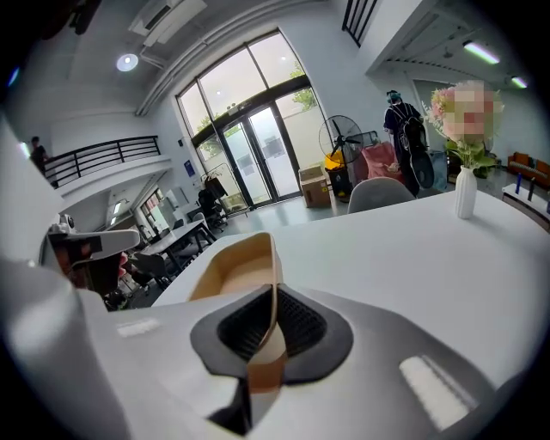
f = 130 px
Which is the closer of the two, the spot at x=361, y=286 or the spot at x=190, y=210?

spot at x=361, y=286

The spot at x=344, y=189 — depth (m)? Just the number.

2.46

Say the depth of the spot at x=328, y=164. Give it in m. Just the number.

2.48

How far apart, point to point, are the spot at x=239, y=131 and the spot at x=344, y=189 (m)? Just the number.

2.91

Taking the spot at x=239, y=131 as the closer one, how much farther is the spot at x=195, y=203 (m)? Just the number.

1.01

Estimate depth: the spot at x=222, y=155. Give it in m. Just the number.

3.31

